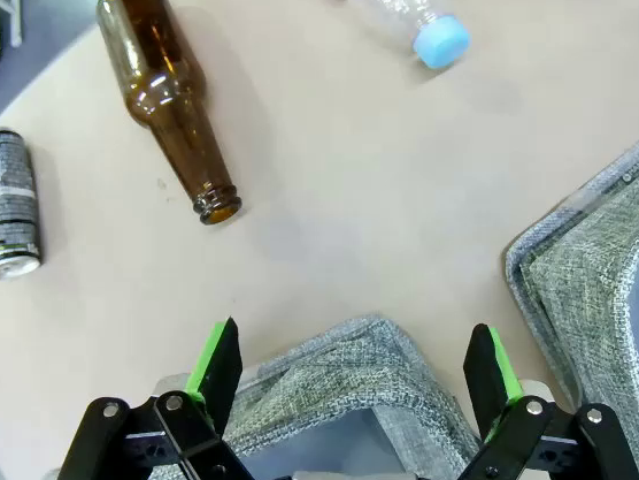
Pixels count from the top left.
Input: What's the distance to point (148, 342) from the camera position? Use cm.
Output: 26.1
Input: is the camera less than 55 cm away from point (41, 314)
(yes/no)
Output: yes
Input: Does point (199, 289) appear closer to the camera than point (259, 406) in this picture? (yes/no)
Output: no
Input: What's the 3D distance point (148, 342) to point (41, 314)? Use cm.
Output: 10.9
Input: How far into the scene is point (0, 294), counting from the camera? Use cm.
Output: 29.0
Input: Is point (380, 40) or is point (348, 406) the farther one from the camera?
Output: point (380, 40)
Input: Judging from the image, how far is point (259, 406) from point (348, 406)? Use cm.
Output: 5.8
